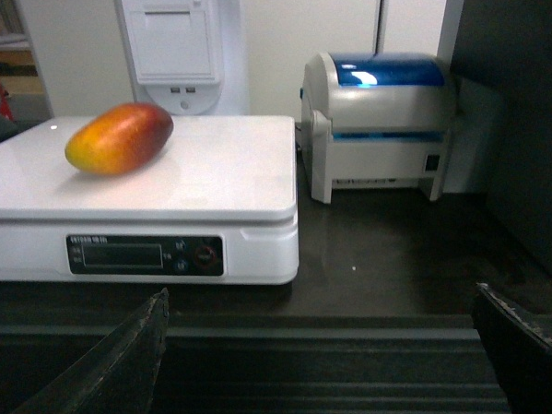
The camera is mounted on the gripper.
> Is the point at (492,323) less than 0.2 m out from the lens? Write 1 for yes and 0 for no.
1
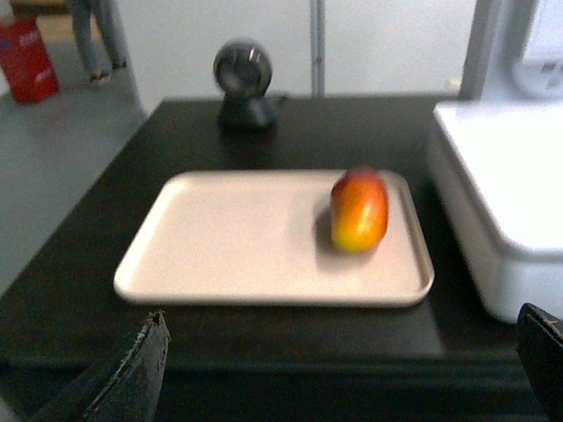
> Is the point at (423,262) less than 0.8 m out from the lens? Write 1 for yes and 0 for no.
1
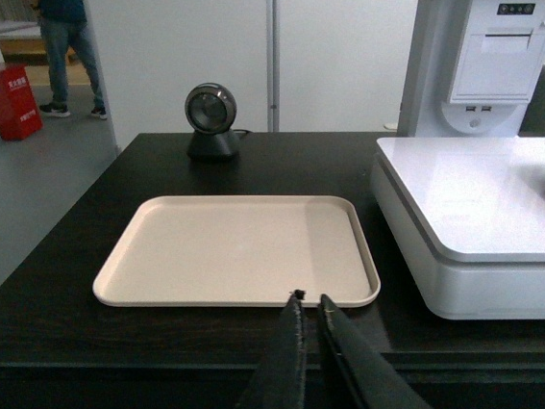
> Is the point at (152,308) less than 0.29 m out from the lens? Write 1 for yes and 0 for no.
0
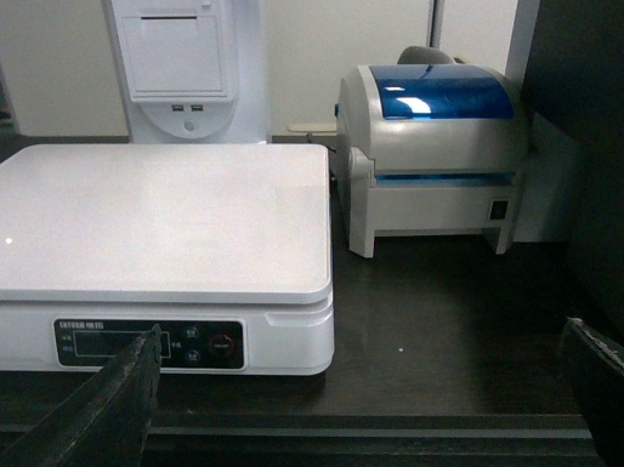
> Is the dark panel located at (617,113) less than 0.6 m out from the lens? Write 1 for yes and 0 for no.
1
